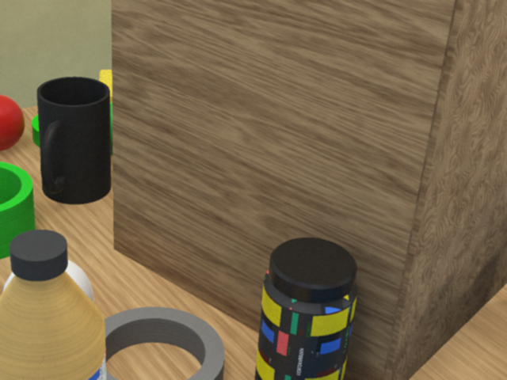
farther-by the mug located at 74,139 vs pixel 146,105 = 12.2 centimeters
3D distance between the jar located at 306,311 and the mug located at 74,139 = 34.1 centimeters
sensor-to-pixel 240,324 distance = 72.3 centimeters
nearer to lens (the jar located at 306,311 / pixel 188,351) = The jar located at 306,311
